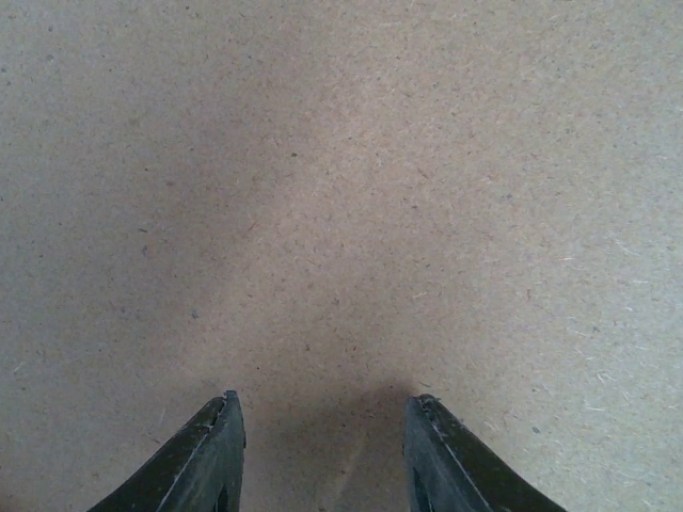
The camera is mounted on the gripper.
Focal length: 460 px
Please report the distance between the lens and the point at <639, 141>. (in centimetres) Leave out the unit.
10.7
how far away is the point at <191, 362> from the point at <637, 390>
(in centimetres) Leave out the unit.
10.4
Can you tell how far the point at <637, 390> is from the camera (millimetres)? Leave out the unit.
106
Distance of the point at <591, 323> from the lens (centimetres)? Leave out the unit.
10.7
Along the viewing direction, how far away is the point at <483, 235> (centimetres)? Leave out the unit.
10.9
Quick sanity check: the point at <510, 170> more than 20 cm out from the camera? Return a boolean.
False
